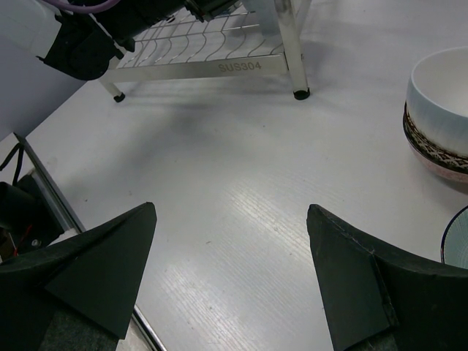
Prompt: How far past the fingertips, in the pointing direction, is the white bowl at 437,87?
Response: 14.0 centimeters

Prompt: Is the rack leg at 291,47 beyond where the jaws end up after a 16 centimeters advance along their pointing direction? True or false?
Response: true

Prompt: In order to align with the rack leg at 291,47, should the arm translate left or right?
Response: right

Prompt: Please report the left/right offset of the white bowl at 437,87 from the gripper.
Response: 17.9 centimeters right

